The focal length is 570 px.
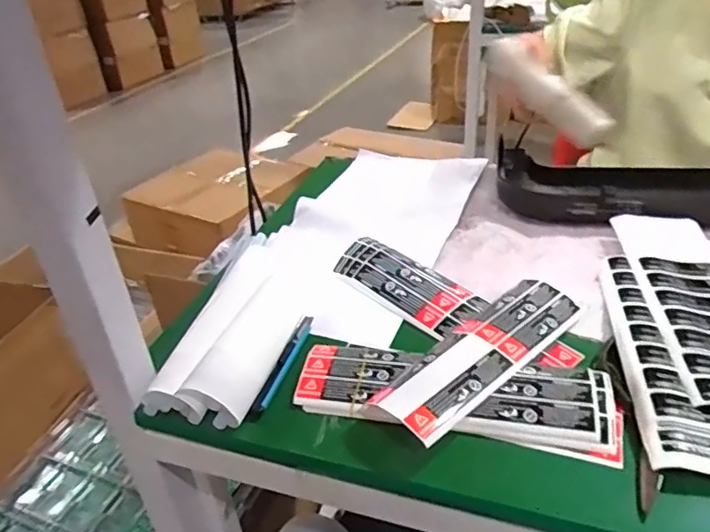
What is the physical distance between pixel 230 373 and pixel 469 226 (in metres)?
0.361

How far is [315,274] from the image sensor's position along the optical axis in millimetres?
661

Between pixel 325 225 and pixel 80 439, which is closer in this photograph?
pixel 325 225

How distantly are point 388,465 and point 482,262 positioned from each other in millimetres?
283

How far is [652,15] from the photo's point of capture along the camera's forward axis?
92.0 cm

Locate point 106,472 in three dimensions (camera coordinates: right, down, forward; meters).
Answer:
(-0.472, 0.392, 1.060)

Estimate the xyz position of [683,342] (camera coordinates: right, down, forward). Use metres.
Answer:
(0.282, 0.065, 0.497)

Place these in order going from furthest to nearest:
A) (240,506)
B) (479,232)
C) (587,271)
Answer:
(240,506) > (479,232) > (587,271)

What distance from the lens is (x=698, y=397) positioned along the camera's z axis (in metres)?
0.446

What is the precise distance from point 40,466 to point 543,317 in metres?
0.967

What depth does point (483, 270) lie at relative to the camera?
0.634 meters

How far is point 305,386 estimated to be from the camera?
0.503 metres

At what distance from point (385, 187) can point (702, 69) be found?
525 mm

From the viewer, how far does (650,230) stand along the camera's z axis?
0.651 metres

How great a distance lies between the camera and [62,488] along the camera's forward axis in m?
1.029

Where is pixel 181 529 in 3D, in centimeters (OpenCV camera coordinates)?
(-27.6, 42.0, 89.3)

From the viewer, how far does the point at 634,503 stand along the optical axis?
401mm

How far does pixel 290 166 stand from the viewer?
271.9 cm

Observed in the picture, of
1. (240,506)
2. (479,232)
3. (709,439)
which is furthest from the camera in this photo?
(240,506)

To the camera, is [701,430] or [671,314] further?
[671,314]

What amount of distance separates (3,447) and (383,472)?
94.4cm

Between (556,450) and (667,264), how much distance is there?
26.5 cm

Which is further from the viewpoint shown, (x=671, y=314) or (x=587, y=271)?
(x=587, y=271)
